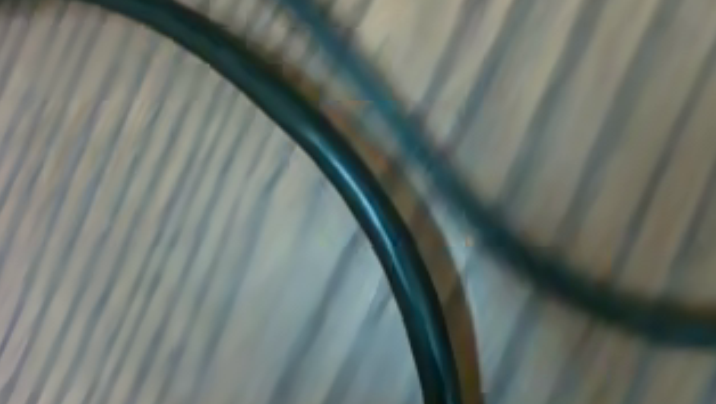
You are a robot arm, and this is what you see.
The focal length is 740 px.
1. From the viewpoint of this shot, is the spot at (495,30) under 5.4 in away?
Yes
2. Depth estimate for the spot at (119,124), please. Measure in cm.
~11.4 cm
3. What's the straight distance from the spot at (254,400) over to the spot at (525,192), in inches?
~1.8 in
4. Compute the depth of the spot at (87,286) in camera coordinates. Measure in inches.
~4.5 in
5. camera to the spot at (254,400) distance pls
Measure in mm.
~104 mm
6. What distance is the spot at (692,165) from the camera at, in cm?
~9.1 cm
